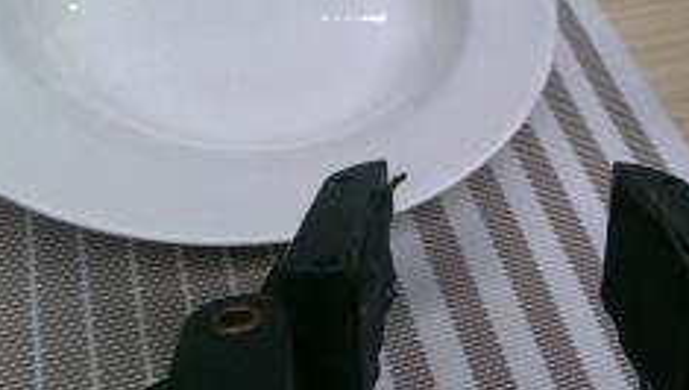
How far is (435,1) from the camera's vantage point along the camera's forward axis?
236 mm

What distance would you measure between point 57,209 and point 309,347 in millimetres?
106

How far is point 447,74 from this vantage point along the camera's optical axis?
8.20 inches

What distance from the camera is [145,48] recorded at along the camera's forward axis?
23.0 centimetres

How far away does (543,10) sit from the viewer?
21.3 centimetres

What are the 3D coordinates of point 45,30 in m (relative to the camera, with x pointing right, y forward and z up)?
(-0.094, 0.219, 0.053)

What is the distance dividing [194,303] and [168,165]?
3.9cm

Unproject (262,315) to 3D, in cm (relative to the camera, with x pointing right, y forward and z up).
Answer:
(-0.9, 7.2, -1.3)

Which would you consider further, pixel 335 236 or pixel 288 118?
pixel 288 118

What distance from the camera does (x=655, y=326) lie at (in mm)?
80

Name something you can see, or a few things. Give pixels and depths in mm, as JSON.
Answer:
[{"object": "plate", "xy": [192, 21], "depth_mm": 238}]

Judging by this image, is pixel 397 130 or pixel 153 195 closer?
pixel 153 195

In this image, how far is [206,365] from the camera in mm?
65

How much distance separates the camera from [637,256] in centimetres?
8.6

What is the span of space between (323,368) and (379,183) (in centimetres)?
3.1

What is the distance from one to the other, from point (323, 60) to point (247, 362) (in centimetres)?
18.0

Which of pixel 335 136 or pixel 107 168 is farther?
pixel 335 136

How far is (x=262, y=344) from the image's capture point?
0.07 metres
